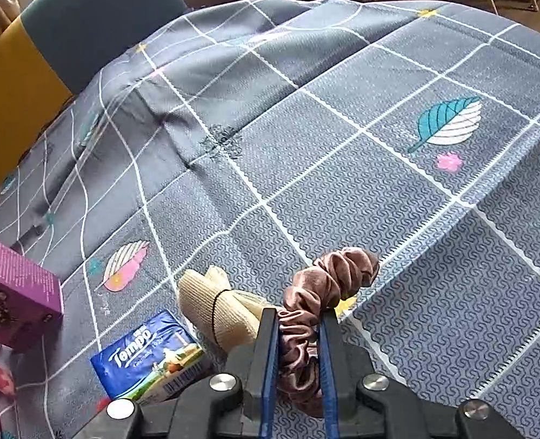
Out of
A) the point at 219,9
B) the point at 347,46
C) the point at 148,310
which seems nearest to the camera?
the point at 148,310

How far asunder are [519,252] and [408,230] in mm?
75

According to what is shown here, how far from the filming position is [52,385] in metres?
0.268

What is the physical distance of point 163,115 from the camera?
39.5cm

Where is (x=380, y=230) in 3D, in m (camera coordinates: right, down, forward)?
(0.073, 0.007, 0.211)

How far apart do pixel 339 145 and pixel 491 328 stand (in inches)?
7.29

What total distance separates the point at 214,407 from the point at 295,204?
0.196 metres

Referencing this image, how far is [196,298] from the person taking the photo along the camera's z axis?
0.201 metres

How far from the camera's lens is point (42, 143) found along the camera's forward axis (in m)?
0.638

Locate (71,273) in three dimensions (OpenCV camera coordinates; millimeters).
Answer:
(-242, 63, 348)

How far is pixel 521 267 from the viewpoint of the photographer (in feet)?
0.501

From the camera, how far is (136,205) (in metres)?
0.351

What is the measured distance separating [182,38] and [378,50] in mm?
365

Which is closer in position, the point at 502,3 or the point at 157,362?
the point at 157,362

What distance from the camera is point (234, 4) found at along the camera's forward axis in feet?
1.695

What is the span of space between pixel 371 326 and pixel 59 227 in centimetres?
47.3

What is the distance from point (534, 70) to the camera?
21.9cm

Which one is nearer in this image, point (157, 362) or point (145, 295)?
point (157, 362)

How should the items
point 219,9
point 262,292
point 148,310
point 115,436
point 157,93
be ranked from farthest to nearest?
point 219,9 > point 157,93 > point 148,310 > point 262,292 > point 115,436

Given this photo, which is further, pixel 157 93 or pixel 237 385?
pixel 157 93

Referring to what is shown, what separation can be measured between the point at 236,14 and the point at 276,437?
60.2cm

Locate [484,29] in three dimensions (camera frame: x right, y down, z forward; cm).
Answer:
(23.9, -22.2, 27.5)

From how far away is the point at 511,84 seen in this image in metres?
0.223
